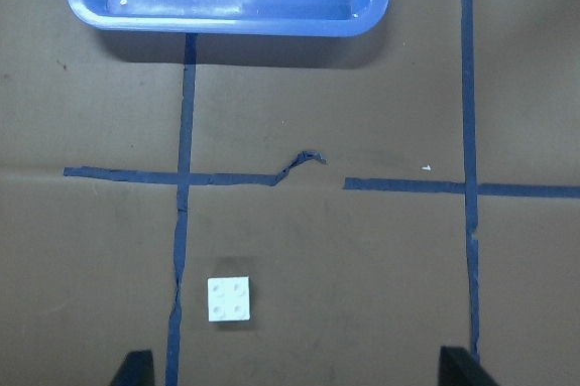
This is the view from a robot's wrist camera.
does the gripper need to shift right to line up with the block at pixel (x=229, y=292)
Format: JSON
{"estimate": false}
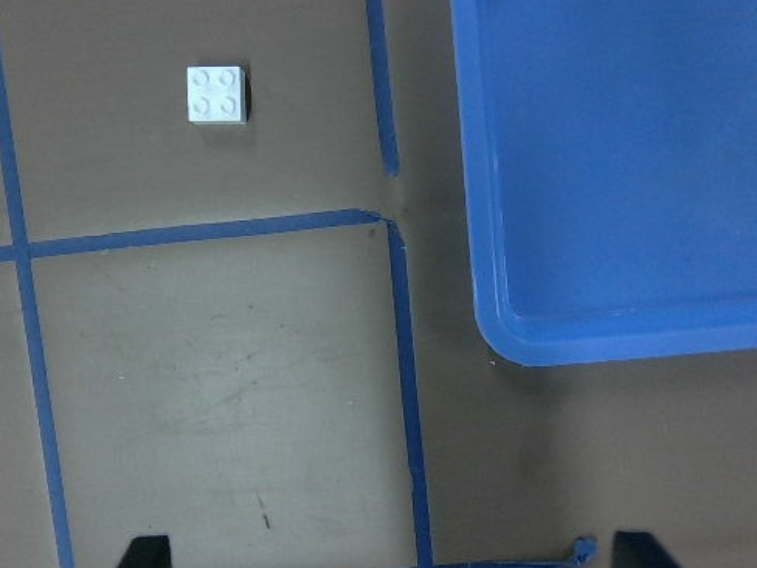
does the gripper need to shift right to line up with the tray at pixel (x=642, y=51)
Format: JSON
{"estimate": true}
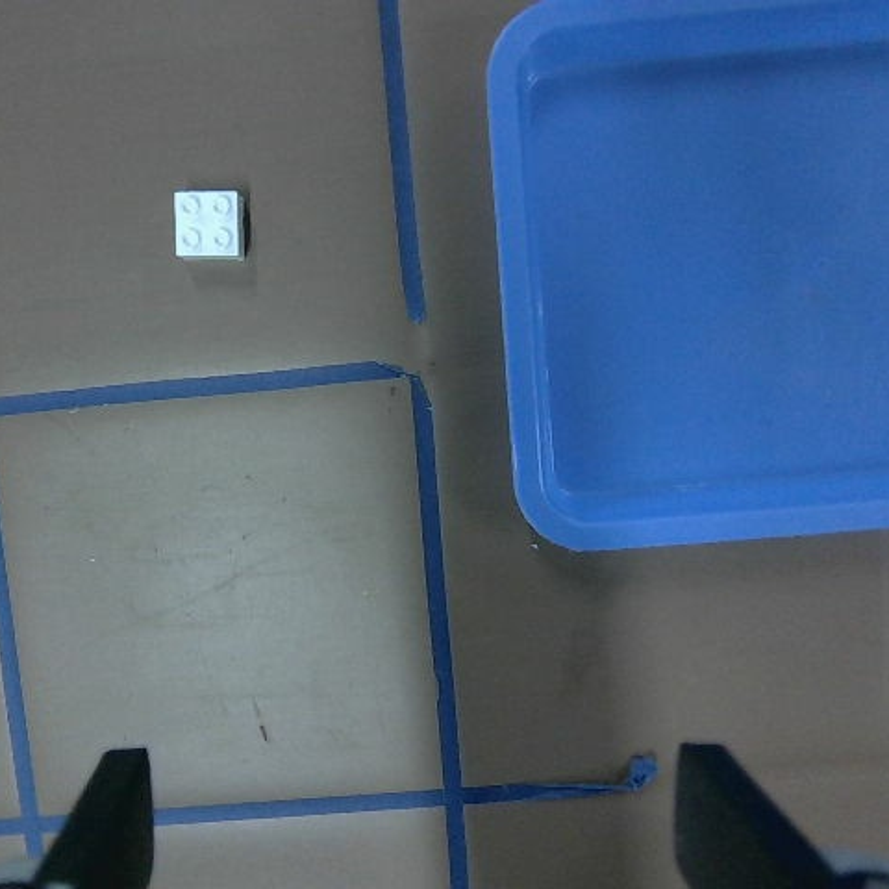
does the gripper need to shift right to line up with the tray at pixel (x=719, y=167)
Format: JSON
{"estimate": true}
